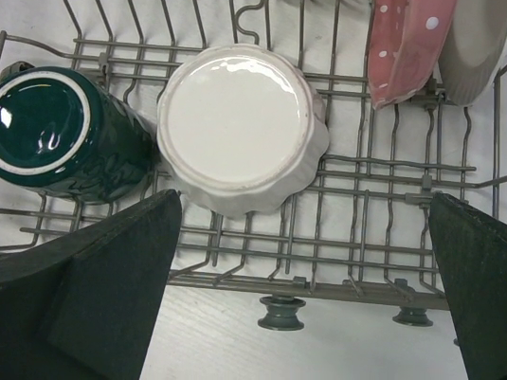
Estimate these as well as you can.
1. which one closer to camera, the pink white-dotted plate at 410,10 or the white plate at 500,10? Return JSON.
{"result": "pink white-dotted plate"}
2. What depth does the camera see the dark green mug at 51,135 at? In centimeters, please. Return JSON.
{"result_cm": 25.8}
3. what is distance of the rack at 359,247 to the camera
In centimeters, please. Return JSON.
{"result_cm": 33.5}
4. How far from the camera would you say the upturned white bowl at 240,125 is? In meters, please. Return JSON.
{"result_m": 0.302}
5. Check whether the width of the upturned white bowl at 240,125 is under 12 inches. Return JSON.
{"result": true}
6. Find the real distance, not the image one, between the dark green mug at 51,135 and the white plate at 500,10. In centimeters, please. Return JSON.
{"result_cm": 28.4}
